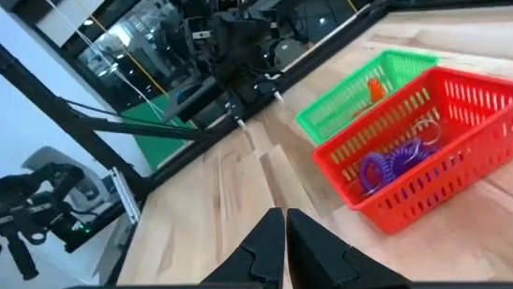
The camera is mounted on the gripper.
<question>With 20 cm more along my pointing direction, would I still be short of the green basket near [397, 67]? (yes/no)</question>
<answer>yes</answer>
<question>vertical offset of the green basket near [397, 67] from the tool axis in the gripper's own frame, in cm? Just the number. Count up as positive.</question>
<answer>4.1</answer>
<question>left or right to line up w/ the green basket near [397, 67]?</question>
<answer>right</answer>
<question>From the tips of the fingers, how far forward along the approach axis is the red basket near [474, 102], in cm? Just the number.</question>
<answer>17.6</answer>
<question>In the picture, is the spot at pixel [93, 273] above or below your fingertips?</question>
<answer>below</answer>
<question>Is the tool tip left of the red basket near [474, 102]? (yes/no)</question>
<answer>yes</answer>
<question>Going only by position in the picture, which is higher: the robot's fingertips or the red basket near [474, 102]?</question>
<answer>the red basket near [474, 102]</answer>
